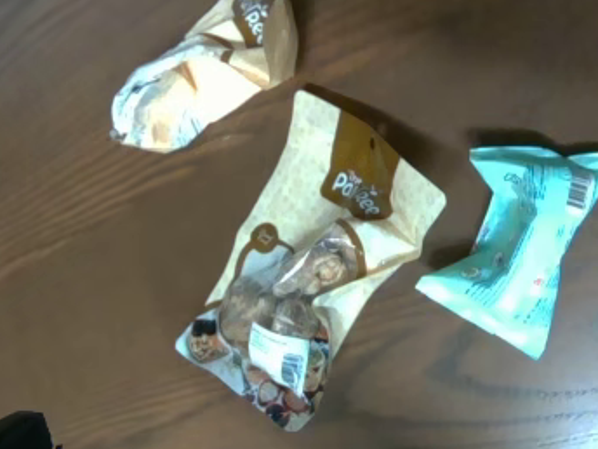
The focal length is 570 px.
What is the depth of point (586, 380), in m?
0.349
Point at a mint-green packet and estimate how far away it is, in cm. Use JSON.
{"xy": [522, 246], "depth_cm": 31.7}
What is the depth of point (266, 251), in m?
0.432
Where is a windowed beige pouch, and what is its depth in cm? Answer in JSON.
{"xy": [315, 263], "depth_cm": 38.7}
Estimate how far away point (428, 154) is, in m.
0.387
